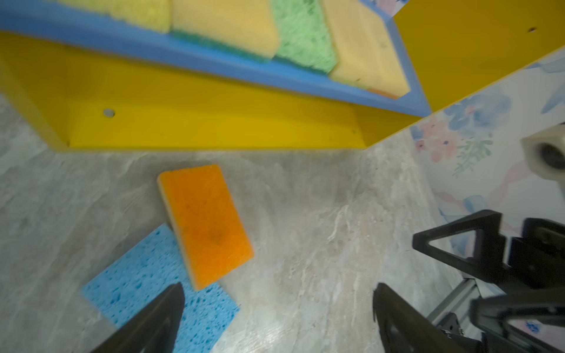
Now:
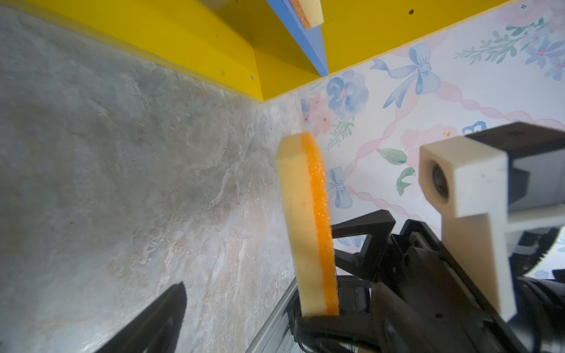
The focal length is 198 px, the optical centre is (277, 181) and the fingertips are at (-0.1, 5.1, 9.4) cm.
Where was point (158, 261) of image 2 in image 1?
[297, 278]
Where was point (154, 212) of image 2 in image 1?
[294, 245]
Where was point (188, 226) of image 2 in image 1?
[313, 256]
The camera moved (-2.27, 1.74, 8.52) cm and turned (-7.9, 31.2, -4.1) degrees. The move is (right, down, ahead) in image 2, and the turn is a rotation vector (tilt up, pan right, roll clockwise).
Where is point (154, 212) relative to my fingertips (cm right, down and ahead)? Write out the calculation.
In image 1: (294, 245)
Lens distortion: small
With the camera's turn undone = (294, 245) rotated by (7.9, -31.2, 4.1) degrees = (176, 218)
Shift in x = 176 - 154 = 22 px
Pixels from centre = 176 - 277 = -101 px
Depth = (focal length × move right - pixels from centre × move ahead) / shift = (198 × (-2.27) - (-101) × 8.52) / 22 = (-449.46 - (-860.52)) / 22 = 411.06 / 22 = 18.7 cm
Right of the camera ≈ -11.6 cm
Down from the camera ≈ 2.7 cm
Offset = (right, down, depth) - fingertips = (-11.6, 2.7, 18.7) - (-0.1, 5.1, 9.4) = (-11.5, -2.4, 9.3) cm
Is that point where the fingertips would close? no
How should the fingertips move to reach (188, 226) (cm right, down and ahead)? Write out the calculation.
In image 1: (313, 256)
Lens distortion: small
With the camera's turn undone = (313, 256) rotated by (7.9, -31.2, 4.1) degrees = (197, 227)
Shift in x = 197 - 188 = 9 px, too small to triangulate
Estimated depth ≈ 21.9 cm
Right of the camera ≈ -9.9 cm
Down from the camera ≈ 4.6 cm
Offset = (right, down, depth) - fingertips = (-9.9, 4.6, 21.9) - (-0.1, 5.1, 9.4) = (-9.8, -0.5, 12.5) cm
Is that point where the fingertips would close? no
